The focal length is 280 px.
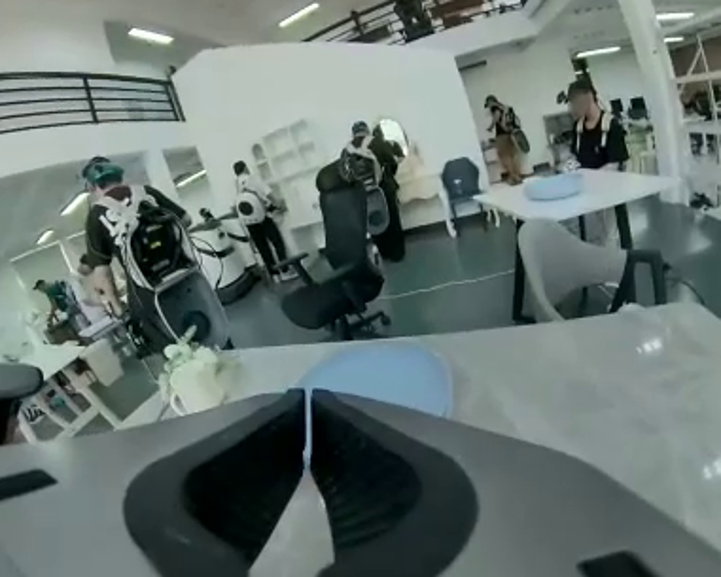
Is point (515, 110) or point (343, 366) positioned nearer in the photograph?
point (343, 366)

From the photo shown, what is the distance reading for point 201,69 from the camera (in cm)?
310.9

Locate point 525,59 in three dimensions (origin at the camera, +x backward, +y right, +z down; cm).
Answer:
(-418.7, 333.2, -416.2)

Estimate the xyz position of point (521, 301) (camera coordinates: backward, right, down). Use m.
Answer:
(-1.544, 0.897, 0.087)

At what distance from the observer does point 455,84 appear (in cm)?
288.4

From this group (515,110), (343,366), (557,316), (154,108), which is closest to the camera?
(343,366)

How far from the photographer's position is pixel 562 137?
4672 mm

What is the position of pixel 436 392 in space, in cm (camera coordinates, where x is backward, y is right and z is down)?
(-41.6, 11.2, 15.2)

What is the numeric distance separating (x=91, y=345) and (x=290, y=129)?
3.45 m

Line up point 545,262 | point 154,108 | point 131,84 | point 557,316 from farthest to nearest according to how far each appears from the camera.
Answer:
point 154,108
point 131,84
point 545,262
point 557,316

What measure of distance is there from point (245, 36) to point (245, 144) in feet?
15.38

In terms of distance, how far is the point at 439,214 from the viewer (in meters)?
3.56

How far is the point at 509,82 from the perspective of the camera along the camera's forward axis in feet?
14.58

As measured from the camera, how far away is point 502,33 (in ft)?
11.21

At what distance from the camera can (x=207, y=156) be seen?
3.71 metres

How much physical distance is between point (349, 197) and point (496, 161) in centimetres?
483.9

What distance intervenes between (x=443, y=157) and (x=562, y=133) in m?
3.55

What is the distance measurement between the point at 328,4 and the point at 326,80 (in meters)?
5.47

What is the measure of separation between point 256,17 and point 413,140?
21.341 ft

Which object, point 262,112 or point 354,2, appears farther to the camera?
point 354,2

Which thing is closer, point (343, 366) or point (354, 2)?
point (343, 366)

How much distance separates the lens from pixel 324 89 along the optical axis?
3.08m

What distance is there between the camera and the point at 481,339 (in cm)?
52.1
